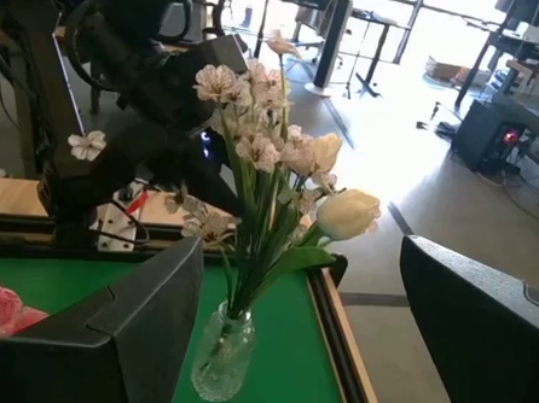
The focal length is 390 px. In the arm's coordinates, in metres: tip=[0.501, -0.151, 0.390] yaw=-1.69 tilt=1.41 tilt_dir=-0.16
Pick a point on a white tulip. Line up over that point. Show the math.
White tulip: pixel (349, 214)
Where the gripper would land: below the image
Error right in the image ≈ 0.059 m
Error up in the image ≈ 0.142 m
Image right, in the arm's axes = (cos(yaw), sin(yaw)) = (cos(-1.69), sin(-1.69)) = (-0.119, -0.993)
Image up, in the arm's axes = (-sin(yaw), cos(yaw)) = (0.993, -0.119)
Move = error right × image right + error up × image up = 0.059 × (-0.119, -0.993) + 0.142 × (0.993, -0.119) = (0.134, -0.075) m
Target = tip + move = (0.501, -0.151) + (0.134, -0.075) = (0.635, -0.226) m
Distance to move = √(0.134² + (-0.075)²) = 0.154 m
Lined up to begin with (within 0.02 m)? 0.154 ≥ 0.02, so no
